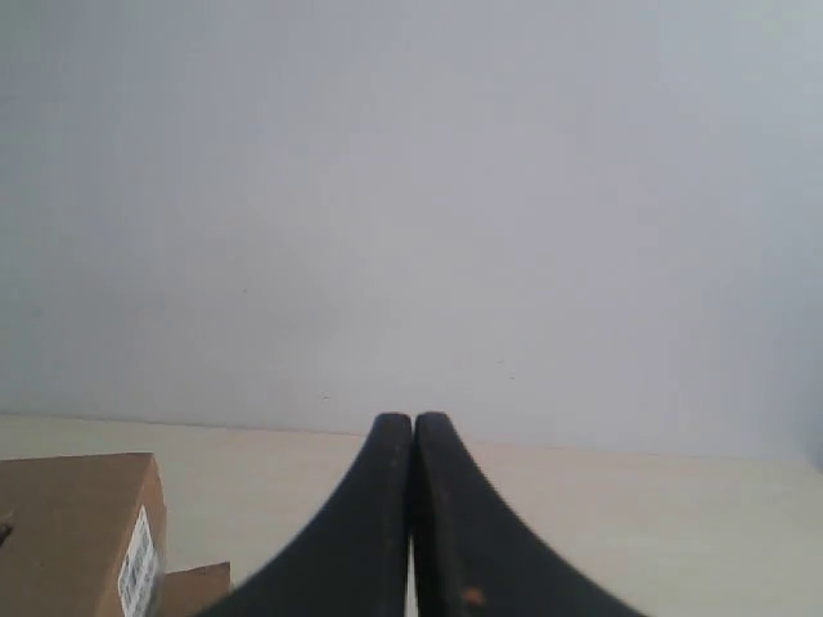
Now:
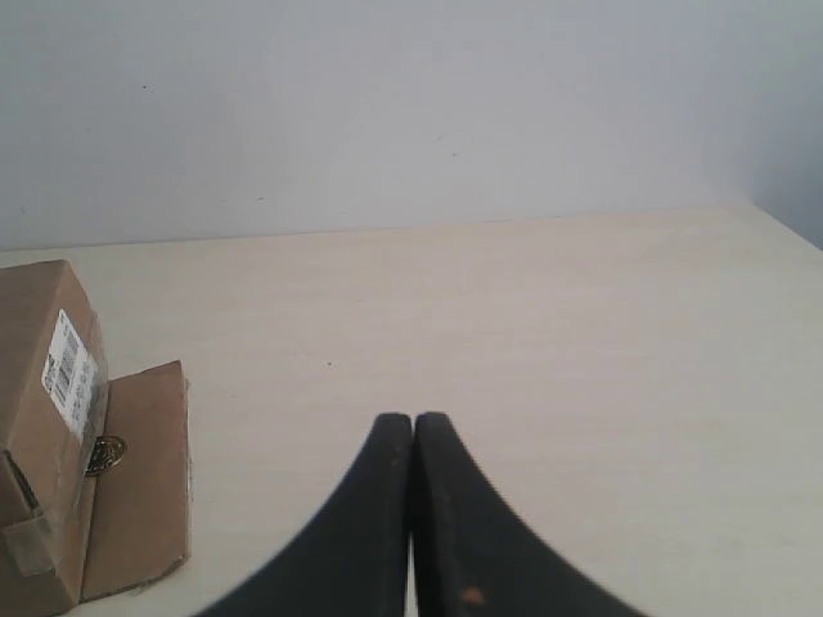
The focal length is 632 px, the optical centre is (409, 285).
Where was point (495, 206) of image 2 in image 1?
[551, 434]
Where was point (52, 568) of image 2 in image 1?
out of view
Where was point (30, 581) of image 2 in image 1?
out of view
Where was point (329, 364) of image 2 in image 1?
hidden
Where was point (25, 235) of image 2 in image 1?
[108, 408]
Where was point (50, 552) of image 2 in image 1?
out of view
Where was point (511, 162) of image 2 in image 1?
[569, 394]
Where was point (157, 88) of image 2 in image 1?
[257, 294]
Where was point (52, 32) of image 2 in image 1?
[180, 241]
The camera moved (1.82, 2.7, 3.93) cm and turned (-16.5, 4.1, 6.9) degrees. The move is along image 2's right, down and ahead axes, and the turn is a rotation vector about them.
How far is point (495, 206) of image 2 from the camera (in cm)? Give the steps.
Same point in image 1: (551, 434)
Lens distortion: small
Corrected for the turn = (551, 434) rotated by (16.5, -4.1, -6.9) degrees = (507, 234)
Disparity in y = 234 - 206 = 28 px
Pixels from centre = 234 - 285 = -51 px
Depth = (focal length × move down - pixels from centre × move ahead) / disparity = (632 × 2.7 - (-51) × 3.93) / 28 = (1706.4 - (-200.43)) / 28 = 1906.83 / 28 = 68.1 cm
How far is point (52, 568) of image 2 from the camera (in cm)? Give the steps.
Same point in image 1: out of view, so can't triangulate
Depth ≈ 29.7 cm
